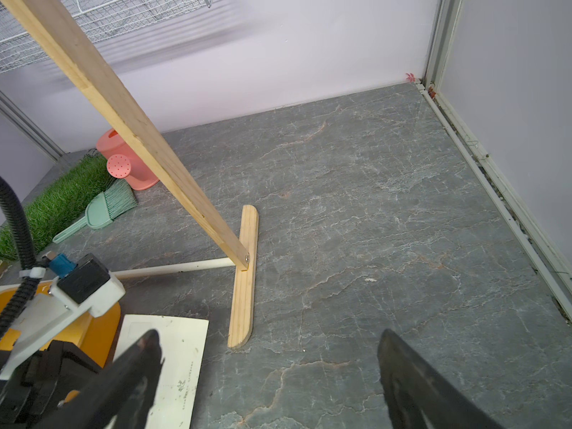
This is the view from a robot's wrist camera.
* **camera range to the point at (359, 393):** 27.6cm
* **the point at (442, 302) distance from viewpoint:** 31.7cm
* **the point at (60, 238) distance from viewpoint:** 50.6cm
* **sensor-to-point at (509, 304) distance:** 30.7cm
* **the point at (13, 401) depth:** 16.5cm
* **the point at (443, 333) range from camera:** 29.9cm
